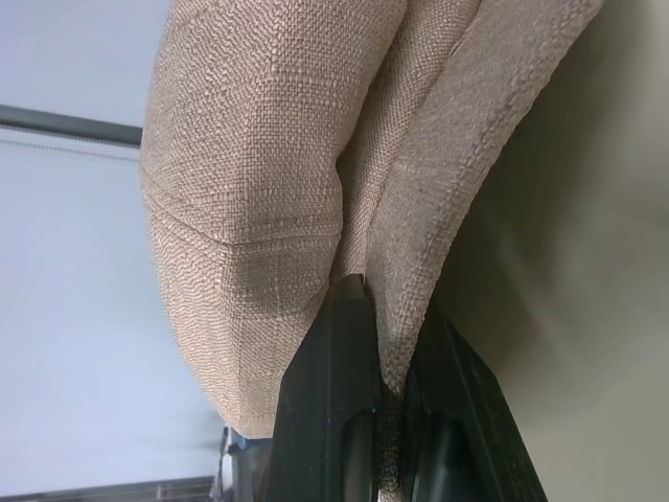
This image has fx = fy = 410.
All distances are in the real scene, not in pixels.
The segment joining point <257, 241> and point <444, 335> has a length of 40 millimetres.
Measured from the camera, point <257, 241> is 83 millimetres away.
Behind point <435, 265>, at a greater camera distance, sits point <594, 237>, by 25 millimetres.
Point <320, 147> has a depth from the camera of 82 millimetres.
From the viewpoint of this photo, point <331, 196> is 88 millimetres away.
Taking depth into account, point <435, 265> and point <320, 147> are 35 millimetres apart.
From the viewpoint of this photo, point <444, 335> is 68 millimetres away.
